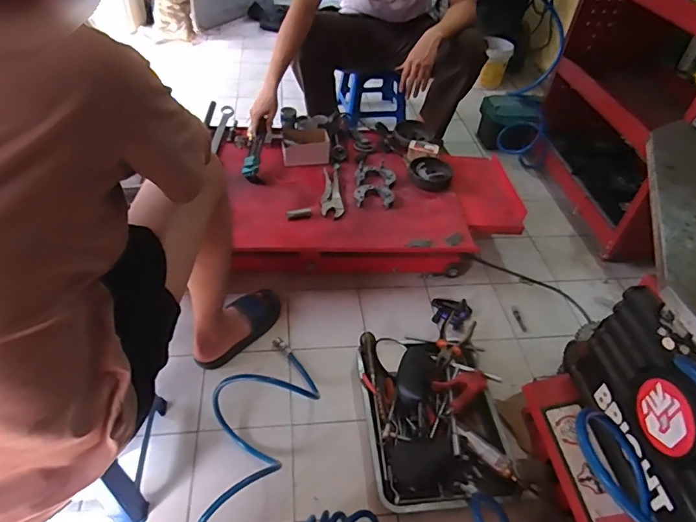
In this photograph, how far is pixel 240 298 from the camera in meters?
1.259

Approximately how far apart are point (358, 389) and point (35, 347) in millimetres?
740

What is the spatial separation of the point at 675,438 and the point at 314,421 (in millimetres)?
687

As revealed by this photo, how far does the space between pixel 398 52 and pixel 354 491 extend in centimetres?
166.0

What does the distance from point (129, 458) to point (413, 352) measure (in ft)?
2.135

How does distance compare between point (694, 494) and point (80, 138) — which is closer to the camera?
point (80, 138)

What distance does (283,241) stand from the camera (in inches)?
48.16

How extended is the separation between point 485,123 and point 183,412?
1778 mm

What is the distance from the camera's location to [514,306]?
4.603 feet

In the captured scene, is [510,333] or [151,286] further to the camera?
[510,333]

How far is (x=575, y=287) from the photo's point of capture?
1.441 m

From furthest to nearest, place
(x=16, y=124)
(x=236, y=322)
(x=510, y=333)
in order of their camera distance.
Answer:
1. (x=510, y=333)
2. (x=236, y=322)
3. (x=16, y=124)

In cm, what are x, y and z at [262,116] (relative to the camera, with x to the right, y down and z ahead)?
(-26.6, -45.1, 149.2)

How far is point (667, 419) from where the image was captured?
0.647 m

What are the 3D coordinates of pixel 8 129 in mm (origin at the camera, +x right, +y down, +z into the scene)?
(-322, -125, 453)

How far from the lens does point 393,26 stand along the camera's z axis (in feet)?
6.139

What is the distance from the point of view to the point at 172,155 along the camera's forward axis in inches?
25.59

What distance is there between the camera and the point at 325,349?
3.987 ft

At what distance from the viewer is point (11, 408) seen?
0.532m

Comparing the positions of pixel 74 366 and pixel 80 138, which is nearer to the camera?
pixel 80 138

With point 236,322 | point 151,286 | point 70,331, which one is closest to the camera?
point 70,331

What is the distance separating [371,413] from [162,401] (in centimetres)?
47.9

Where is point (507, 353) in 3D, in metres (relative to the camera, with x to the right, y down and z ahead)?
(0.414, 0.242, 1.242)
